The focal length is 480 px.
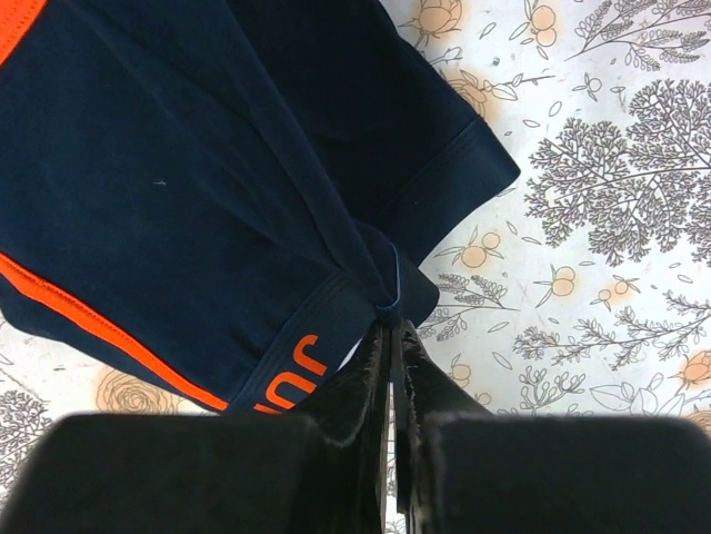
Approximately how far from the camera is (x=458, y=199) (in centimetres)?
20.8

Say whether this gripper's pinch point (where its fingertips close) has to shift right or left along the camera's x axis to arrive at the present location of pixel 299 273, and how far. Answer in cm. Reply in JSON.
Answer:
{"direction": "left", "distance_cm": 3.4}

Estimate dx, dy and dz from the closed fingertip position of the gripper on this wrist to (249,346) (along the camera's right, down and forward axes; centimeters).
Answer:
(-5.7, 1.5, 6.4)

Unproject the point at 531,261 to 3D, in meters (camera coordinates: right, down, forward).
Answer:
(0.085, -0.002, 0.225)

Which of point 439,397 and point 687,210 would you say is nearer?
point 439,397

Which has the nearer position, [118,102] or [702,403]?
[118,102]

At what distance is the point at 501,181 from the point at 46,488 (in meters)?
0.199

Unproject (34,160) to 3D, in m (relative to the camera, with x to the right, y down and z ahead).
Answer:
(-0.126, -0.042, 0.199)

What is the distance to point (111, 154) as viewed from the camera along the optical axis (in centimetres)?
19.4

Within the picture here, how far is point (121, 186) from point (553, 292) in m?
0.197

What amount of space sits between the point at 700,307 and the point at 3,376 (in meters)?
0.347

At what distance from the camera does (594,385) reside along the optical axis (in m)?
0.242

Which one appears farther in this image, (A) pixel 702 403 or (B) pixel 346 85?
(A) pixel 702 403

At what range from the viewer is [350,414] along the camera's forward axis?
0.078 m

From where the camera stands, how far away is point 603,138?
0.210 m

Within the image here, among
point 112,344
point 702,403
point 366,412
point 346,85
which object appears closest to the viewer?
point 366,412

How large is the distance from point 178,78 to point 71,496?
0.169 m

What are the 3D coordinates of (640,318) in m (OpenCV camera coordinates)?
(0.145, 0.026, 0.232)

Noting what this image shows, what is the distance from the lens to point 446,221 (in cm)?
21.3

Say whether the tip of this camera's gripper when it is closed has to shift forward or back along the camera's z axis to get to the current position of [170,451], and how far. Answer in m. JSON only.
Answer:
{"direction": "back", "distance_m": 0.115}

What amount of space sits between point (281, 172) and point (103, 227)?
83 mm

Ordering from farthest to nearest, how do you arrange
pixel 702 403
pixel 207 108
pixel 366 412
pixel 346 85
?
pixel 702 403 > pixel 346 85 > pixel 207 108 > pixel 366 412

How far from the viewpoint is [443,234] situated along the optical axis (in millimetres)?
217

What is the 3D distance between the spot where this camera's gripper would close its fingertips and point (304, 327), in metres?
0.062

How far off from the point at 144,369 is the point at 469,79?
0.196 metres

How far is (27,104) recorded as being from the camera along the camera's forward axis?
0.635ft

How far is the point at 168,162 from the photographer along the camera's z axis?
0.191 meters
